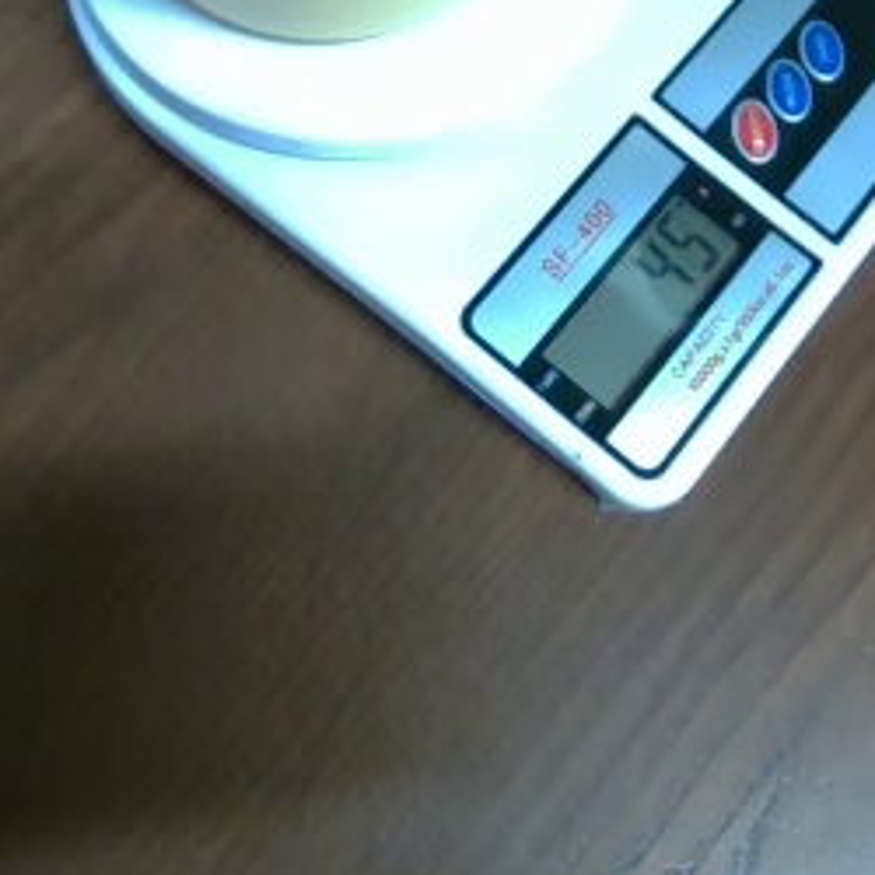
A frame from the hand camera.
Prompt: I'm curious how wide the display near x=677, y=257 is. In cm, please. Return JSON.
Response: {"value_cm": 2.0}

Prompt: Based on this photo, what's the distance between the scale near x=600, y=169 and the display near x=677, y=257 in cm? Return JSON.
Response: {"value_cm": 2.7}

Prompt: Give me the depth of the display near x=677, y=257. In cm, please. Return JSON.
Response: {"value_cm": 25.6}

